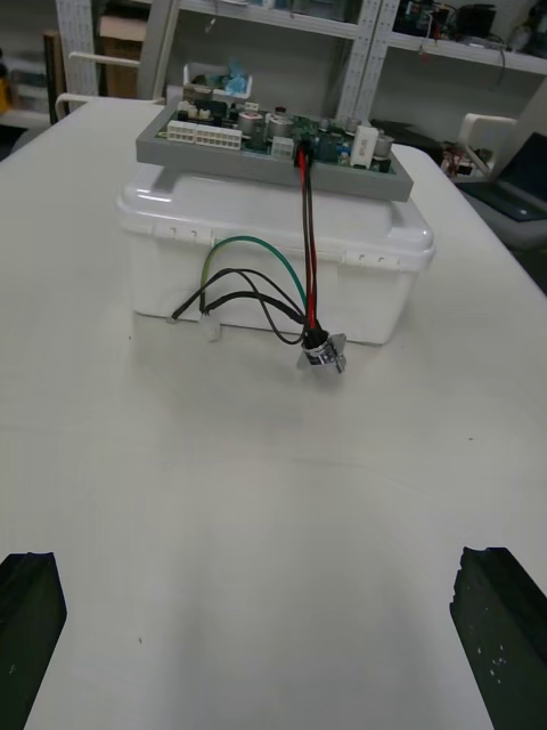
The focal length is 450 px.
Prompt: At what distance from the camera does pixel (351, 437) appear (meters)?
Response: approximately 0.335 meters

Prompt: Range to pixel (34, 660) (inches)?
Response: approximately 3.8 inches

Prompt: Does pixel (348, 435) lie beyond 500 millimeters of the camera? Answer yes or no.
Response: no

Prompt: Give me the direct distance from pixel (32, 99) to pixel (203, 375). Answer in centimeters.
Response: approximately 276.7 centimeters

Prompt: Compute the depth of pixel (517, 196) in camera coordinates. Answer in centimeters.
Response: approximately 160.9 centimeters

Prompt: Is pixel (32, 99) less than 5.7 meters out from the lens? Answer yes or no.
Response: yes

